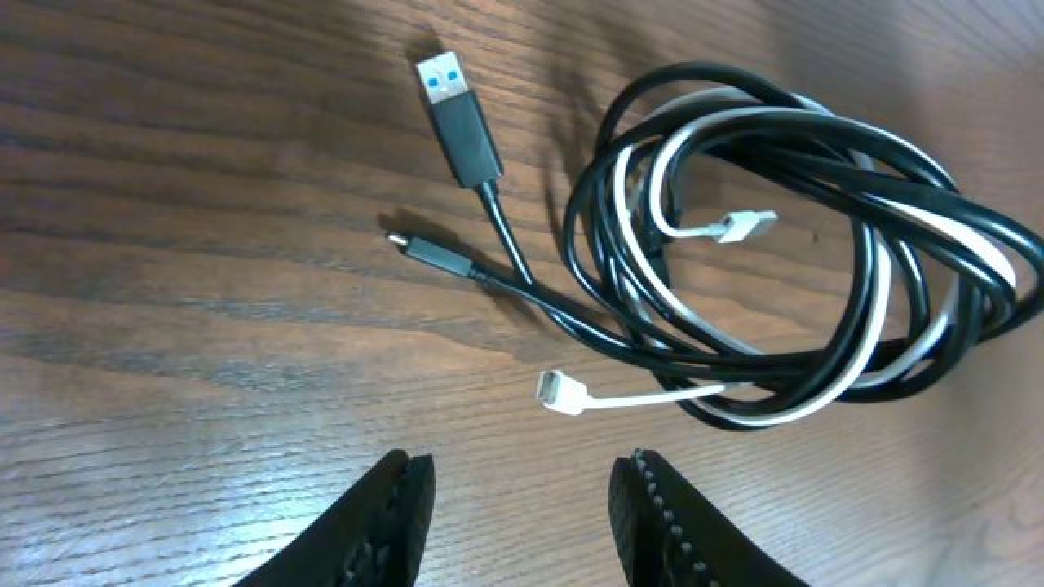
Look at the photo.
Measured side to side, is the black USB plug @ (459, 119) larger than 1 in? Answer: nope
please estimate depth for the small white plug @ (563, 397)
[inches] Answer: It's 6.0 in away.
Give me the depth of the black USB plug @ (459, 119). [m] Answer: I'd say 0.160 m.
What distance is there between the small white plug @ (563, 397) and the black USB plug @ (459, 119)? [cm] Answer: It's about 8.8 cm.
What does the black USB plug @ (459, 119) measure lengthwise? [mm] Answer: 39 mm.
